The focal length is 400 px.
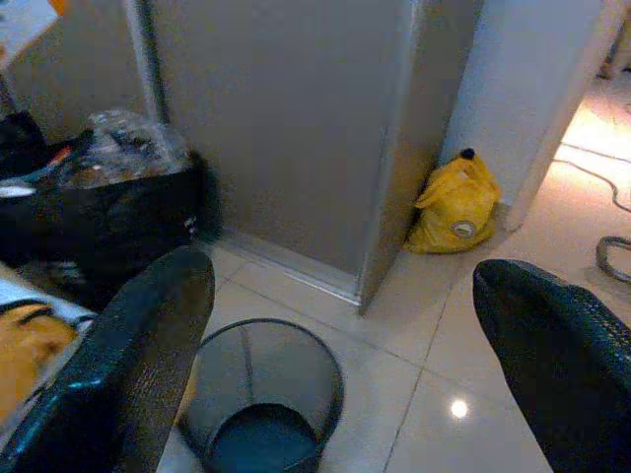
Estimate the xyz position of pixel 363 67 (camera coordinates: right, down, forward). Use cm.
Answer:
(8.9, -31.2, 74.5)

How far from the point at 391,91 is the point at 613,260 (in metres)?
0.97

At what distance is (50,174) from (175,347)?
103.8 centimetres

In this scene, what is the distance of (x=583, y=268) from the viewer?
3.889ft

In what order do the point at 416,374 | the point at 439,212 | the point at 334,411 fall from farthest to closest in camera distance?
the point at 439,212
the point at 416,374
the point at 334,411

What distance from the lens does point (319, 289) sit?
1.07m

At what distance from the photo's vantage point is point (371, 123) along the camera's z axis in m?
0.80

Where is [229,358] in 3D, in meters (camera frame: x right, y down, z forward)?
(-0.147, 0.210, 0.679)

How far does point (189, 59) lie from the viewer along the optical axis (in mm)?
907

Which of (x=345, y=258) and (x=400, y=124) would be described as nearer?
(x=400, y=124)

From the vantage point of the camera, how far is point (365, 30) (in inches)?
27.85

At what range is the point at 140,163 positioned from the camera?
0.91 m

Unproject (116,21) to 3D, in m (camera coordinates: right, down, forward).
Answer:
(-0.454, -0.488, 0.909)

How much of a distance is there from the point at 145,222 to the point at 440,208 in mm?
764

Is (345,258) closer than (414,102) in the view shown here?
No

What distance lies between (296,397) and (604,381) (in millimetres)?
756

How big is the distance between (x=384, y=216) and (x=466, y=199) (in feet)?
1.10

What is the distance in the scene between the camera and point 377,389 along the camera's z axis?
2.845ft

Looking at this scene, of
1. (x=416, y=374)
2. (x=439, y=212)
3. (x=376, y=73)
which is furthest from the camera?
(x=439, y=212)

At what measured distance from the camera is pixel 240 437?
0.75 m

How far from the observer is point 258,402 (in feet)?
2.56

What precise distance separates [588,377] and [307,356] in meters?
0.63

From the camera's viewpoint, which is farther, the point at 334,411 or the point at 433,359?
the point at 433,359
